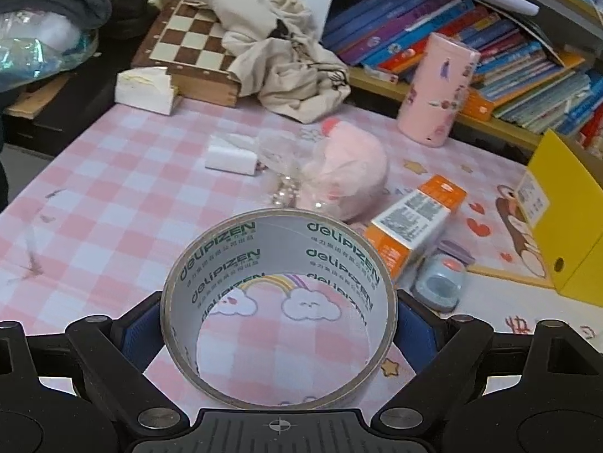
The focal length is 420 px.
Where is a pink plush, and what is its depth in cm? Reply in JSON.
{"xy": [346, 173], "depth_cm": 36.0}
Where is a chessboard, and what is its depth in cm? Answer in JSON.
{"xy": [183, 41], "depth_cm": 52.3}
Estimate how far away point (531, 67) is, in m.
0.664
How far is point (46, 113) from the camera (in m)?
0.408
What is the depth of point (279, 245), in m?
0.169
